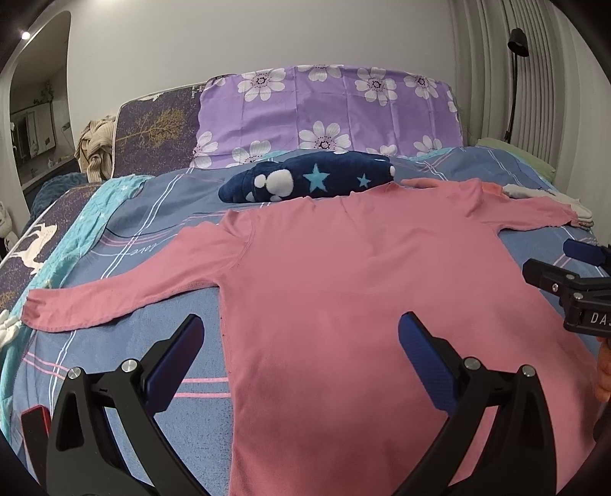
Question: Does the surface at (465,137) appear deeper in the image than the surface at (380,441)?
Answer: yep

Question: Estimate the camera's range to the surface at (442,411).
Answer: 117 mm

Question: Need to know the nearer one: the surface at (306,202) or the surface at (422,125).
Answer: the surface at (306,202)

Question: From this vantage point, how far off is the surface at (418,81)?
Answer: 986 mm

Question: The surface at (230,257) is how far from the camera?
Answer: 284 mm

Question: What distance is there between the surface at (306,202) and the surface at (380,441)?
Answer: 363 mm

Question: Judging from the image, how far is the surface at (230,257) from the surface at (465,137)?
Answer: 1579 mm

